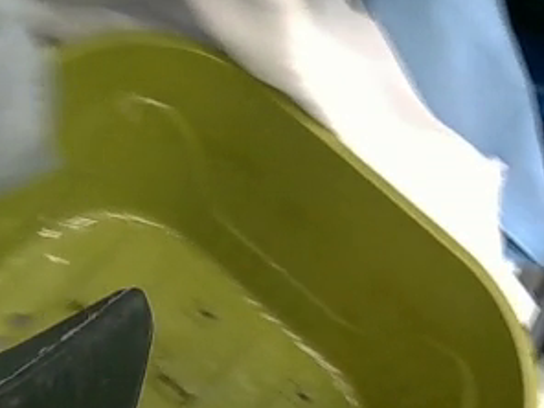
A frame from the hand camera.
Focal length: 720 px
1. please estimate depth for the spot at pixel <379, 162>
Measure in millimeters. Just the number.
353
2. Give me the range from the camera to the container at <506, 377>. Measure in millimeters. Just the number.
328
